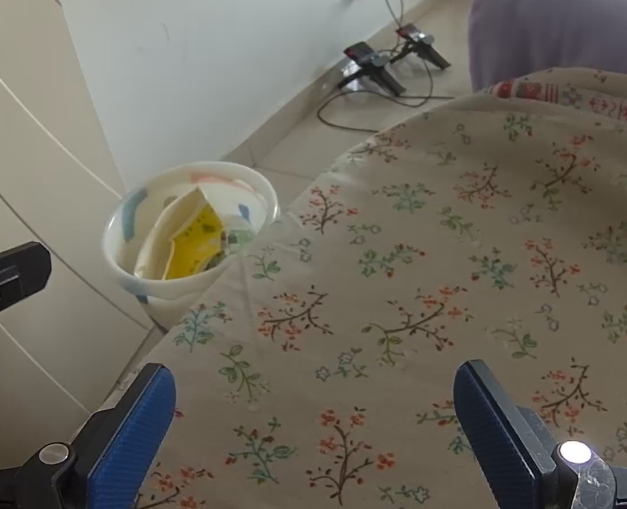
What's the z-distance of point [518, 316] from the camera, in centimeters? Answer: 25.7 centimeters
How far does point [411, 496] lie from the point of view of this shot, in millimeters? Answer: 186 millimeters
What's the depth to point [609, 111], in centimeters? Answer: 25.4 centimeters
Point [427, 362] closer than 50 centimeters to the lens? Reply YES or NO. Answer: YES
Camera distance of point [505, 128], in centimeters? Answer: 32.7 centimeters
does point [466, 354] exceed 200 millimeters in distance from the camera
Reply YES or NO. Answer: YES
